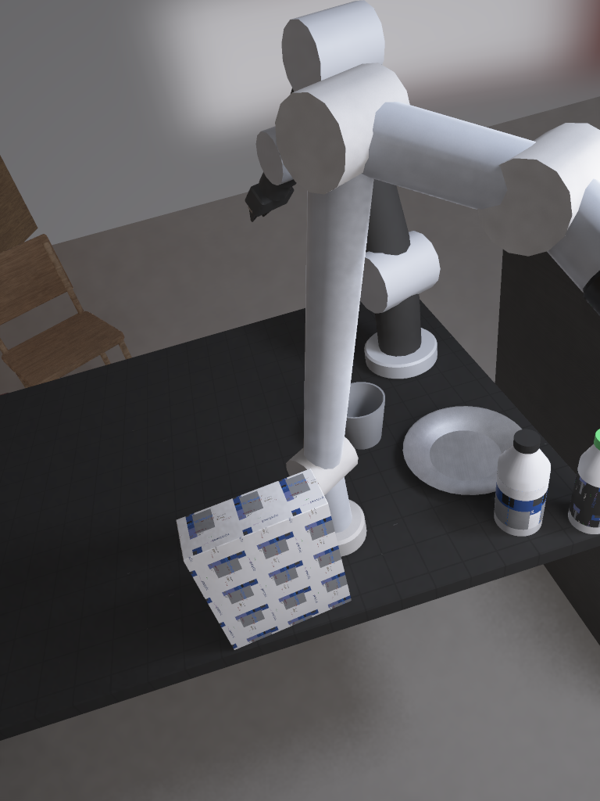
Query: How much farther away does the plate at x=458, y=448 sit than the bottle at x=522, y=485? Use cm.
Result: 19.8 cm
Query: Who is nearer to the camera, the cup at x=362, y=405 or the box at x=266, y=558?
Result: The box
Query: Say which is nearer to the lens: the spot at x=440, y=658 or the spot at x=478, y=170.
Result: The spot at x=478, y=170
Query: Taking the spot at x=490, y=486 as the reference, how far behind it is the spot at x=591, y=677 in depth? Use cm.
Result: 61.2 cm
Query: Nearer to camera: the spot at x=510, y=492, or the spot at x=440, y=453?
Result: The spot at x=510, y=492
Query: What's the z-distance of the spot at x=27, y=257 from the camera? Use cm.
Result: 230.6 cm
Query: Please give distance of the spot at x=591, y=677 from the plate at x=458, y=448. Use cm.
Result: 97.6 cm
